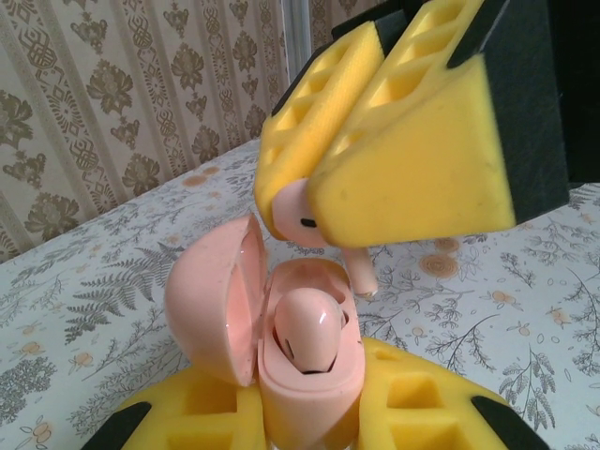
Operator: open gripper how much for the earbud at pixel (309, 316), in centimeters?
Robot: Around 1.2 cm
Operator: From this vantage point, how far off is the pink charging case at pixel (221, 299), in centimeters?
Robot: Around 6.0 cm
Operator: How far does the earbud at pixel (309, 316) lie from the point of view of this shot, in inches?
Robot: Around 2.5 in
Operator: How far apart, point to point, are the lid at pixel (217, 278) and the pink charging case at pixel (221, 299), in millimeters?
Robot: Around 5 mm
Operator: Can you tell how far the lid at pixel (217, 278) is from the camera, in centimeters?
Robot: Around 6.4 cm
